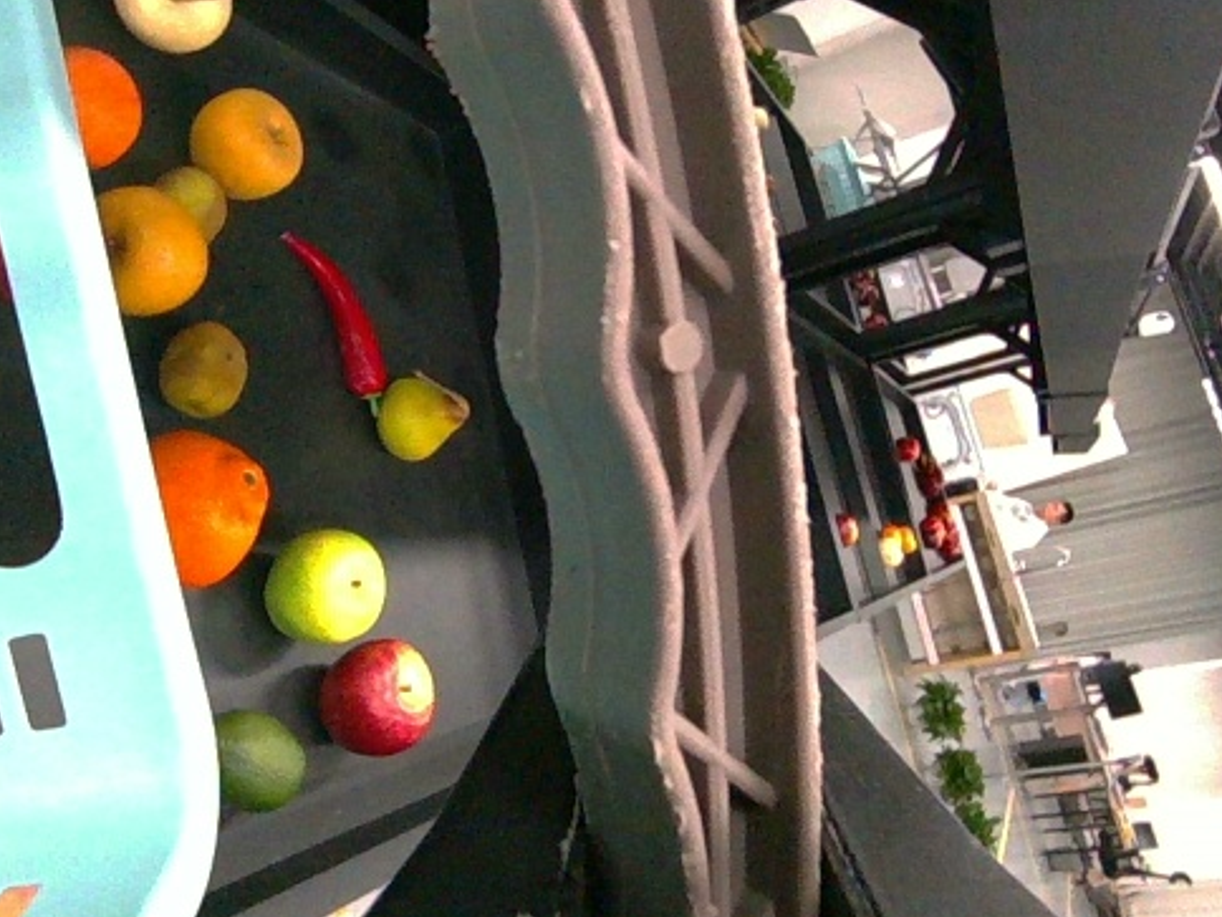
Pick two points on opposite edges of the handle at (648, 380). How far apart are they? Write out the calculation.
Actual size ≈ 2.0 cm
Opposite edges: (512, 405), (792, 354)
Size in pixels = √((792 - 512)² + (405 - 354)²) = 285 px
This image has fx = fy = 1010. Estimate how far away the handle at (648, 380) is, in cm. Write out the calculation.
Depth = focal length · actual size / size in pixels = 1010 · 2.0 / 285 = 7.1 cm
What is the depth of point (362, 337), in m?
0.847
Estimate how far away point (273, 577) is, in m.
0.682
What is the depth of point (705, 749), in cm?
6.6
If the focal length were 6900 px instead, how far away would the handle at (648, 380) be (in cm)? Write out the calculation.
Depth = focal length · actual size / size in pixels = 6900 · 2.0 / 285 = 48.4 cm
